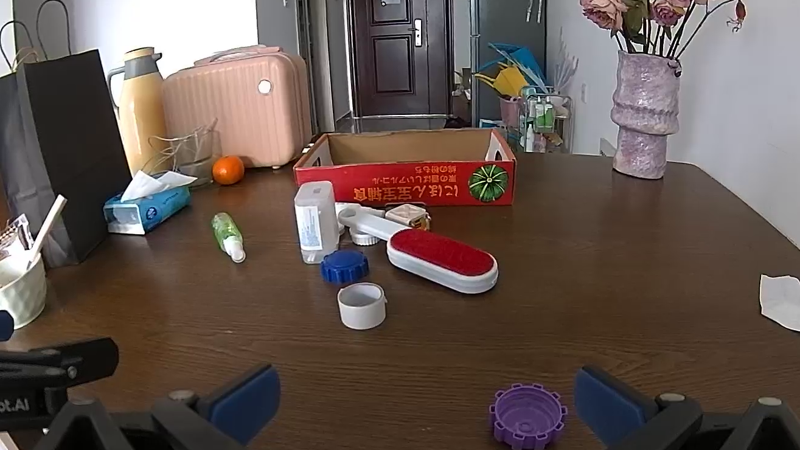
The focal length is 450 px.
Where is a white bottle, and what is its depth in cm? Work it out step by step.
Location: (315, 221)
Endpoints: (296, 225), (338, 219)
Apparent size = √((338 - 296)² + (225 - 219)²) = 42 px
Physical size ≈ 5.0 cm
Depth = focal length × physical size / apparent size = 450 × 5.0 / 42 = 53.6 cm
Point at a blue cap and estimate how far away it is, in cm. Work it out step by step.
Location: (345, 265)
Endpoints: (321, 273), (368, 261)
Apparent size = √((368 - 321)² + (273 - 261)²) = 49 px
Physical size ≈ 5.5 cm
Depth = focal length × physical size / apparent size = 450 × 5.5 / 49 = 50.5 cm
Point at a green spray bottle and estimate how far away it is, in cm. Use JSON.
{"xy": [228, 236], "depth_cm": 55.2}
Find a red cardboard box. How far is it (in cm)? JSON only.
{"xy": [403, 185], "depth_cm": 66.3}
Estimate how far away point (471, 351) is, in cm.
39.2
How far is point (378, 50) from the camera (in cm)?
472.9
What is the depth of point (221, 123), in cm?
83.4
